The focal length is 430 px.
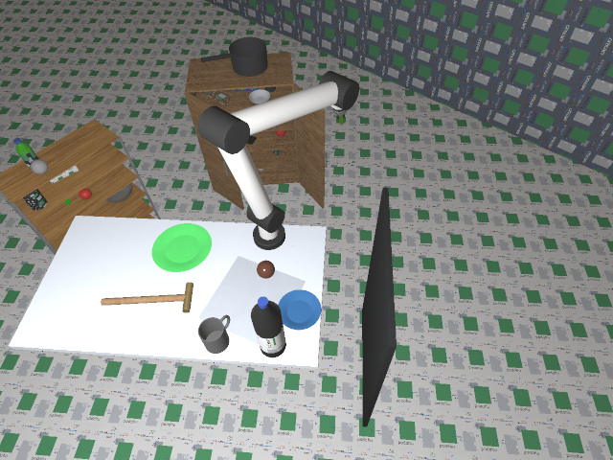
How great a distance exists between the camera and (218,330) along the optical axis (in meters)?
1.45

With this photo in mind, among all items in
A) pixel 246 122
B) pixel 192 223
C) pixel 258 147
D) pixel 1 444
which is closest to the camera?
pixel 246 122

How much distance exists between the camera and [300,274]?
62.26 inches

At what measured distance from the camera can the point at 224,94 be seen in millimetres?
2387

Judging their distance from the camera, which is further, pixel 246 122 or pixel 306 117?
pixel 306 117

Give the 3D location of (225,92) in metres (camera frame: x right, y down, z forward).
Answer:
(-0.471, -0.800, 2.473)

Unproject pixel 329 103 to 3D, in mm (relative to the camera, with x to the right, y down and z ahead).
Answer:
(72, -405, 1366)

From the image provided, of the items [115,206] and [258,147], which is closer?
[115,206]

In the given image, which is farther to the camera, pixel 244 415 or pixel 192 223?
pixel 244 415

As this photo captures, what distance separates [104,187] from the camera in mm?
2292

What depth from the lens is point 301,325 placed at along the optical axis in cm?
144.7

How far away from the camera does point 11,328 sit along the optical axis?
7.464 feet

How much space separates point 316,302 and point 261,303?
36.3 cm

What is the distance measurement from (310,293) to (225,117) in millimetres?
690

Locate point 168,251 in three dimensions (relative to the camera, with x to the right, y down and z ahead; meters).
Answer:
(-0.539, 0.084, 1.656)

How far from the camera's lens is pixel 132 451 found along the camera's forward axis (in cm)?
189.8

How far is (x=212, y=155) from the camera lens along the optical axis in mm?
2504

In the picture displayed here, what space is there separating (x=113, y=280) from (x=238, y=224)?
51.0cm

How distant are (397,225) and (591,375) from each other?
1226 mm

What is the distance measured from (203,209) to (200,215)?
1.92 inches

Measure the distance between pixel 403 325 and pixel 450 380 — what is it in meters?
0.34

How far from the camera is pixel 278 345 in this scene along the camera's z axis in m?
1.33

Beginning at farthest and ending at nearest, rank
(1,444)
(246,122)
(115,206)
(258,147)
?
(258,147) → (115,206) → (1,444) → (246,122)
